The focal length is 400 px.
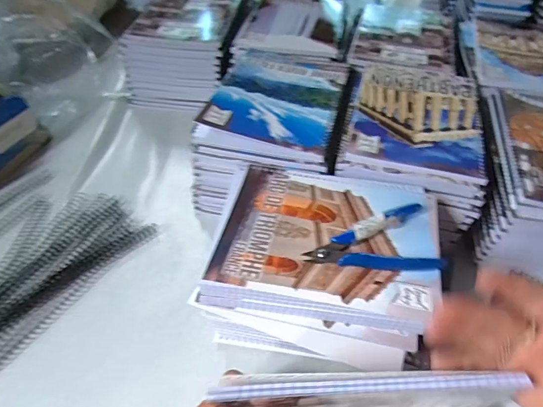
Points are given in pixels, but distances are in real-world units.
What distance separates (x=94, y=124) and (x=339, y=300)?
1.662ft

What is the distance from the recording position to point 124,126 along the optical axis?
633 mm

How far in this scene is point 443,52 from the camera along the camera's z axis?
0.560 metres

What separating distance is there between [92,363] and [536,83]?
2.016 ft

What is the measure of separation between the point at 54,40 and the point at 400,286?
616 millimetres

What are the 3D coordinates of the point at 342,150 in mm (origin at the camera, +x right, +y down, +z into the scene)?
(77, -57, 425)

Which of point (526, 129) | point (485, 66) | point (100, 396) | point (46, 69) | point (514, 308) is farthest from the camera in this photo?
point (46, 69)

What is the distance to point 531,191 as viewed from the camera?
37.1 cm

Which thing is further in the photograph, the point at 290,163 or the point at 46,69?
the point at 46,69

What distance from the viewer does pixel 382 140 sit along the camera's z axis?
0.429 m

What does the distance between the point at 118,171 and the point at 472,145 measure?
1.493 feet

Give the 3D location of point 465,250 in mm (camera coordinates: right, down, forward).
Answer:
(230, 56, 455)

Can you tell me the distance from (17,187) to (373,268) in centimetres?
48.9

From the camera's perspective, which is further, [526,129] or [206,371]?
[526,129]

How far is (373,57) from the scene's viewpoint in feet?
1.813

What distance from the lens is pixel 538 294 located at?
0.220 metres

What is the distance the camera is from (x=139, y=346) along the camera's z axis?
41.1cm

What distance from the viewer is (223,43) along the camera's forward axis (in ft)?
1.922

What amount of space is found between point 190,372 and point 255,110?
11.31 inches

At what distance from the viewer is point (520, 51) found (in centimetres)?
55.3

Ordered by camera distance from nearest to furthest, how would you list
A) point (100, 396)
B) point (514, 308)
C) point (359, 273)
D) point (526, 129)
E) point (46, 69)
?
point (514, 308) → point (359, 273) → point (100, 396) → point (526, 129) → point (46, 69)

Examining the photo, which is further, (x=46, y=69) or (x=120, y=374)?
(x=46, y=69)

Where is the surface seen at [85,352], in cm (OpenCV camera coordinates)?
(-18.4, 14.7, 40.6)
